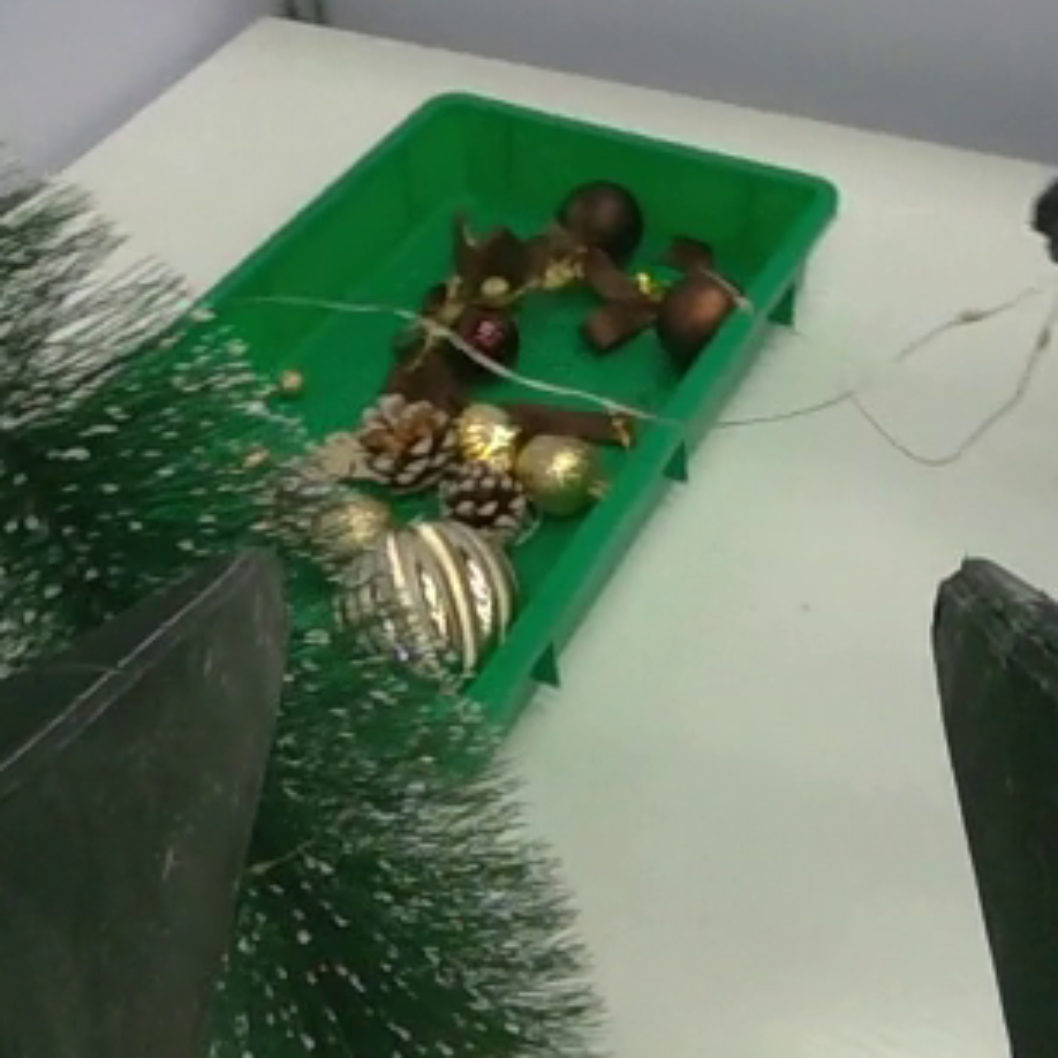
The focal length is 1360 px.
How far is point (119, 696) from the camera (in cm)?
10.1
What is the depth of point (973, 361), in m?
0.682
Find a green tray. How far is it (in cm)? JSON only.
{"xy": [371, 243], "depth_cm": 73.9}
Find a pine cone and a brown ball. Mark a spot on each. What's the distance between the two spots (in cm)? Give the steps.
Pine cone: pixel (478, 489), depth ≈ 58.2 cm
Brown ball: pixel (700, 299), depth ≈ 66.1 cm
Difference across the image ≈ 13.5 cm
Depth difference = 66.1 - 58.2 = 7.9 cm
Total distance = √(difference across the image² + depth difference²) = √(13.5² + 7.9²) = 15.6 cm
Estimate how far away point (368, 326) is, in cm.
71.6
